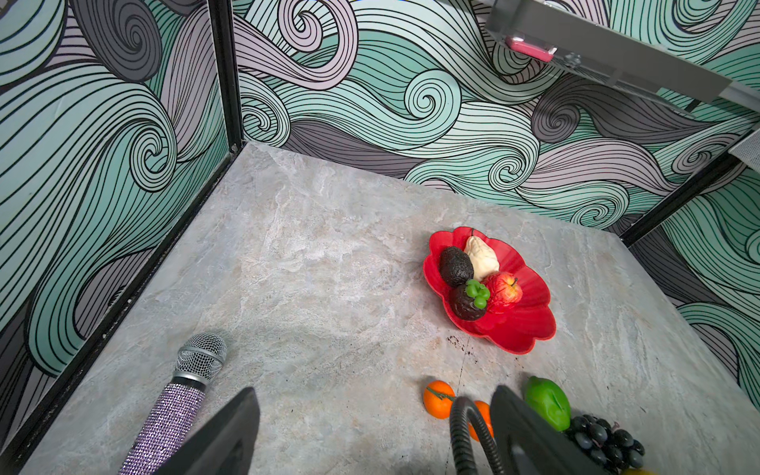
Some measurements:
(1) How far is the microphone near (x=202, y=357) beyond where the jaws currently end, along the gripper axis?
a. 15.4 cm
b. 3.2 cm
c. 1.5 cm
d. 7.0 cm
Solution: a
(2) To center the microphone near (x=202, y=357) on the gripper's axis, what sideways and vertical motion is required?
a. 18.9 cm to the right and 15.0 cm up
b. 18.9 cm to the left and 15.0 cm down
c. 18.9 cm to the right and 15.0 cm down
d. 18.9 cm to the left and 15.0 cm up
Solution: b
